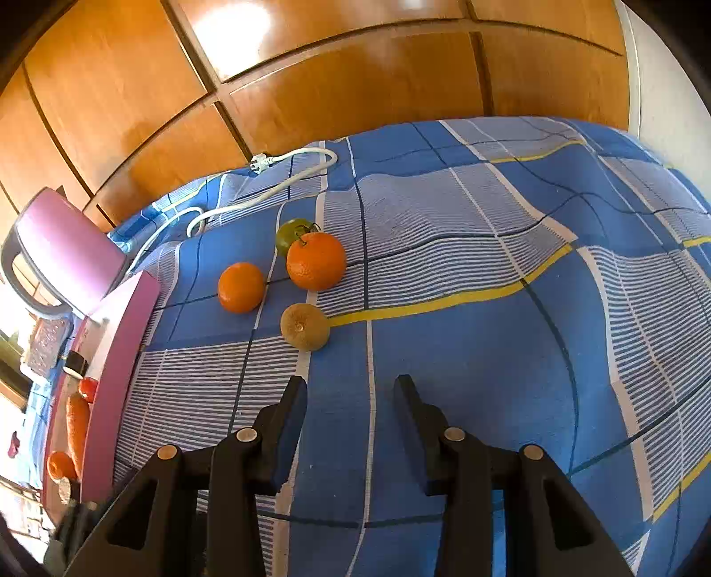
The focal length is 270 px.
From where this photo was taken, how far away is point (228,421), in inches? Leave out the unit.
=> 5.4
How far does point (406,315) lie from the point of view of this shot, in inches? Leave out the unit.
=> 5.8
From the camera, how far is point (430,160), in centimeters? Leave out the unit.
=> 24.2
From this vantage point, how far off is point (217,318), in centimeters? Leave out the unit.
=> 19.7
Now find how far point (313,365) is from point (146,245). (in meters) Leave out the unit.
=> 0.397
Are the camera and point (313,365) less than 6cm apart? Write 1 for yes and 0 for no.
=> 0
